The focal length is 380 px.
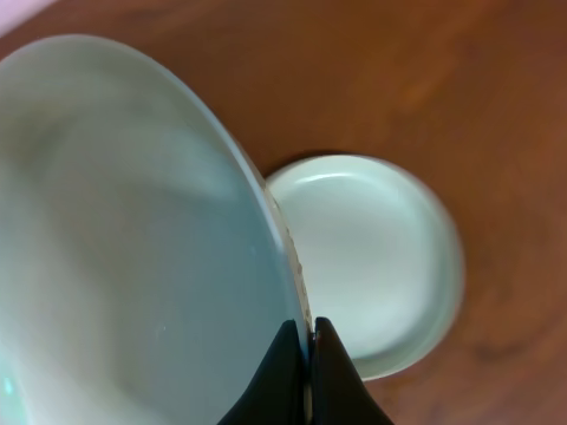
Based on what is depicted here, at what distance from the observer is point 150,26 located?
39.3 cm

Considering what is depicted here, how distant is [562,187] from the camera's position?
351 millimetres

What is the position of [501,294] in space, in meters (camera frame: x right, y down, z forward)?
(0.190, 0.072, 0.324)

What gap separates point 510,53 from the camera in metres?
0.392

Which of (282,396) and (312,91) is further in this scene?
(312,91)

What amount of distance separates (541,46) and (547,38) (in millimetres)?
14

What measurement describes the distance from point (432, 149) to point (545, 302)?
168mm

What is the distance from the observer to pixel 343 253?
329 mm

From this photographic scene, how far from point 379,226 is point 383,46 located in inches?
7.60

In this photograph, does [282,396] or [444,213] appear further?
[444,213]

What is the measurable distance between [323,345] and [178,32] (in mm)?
395

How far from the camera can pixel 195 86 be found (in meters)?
0.375

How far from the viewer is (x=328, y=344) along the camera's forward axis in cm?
7.7

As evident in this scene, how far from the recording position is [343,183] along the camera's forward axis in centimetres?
34.5

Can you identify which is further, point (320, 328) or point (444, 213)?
point (444, 213)

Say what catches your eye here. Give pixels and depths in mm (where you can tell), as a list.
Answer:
- counter (540, 118): 371 mm
- mint plate (103, 236)

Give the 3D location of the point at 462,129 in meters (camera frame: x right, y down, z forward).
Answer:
(0.176, -0.082, 0.366)

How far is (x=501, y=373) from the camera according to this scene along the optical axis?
1.008 ft
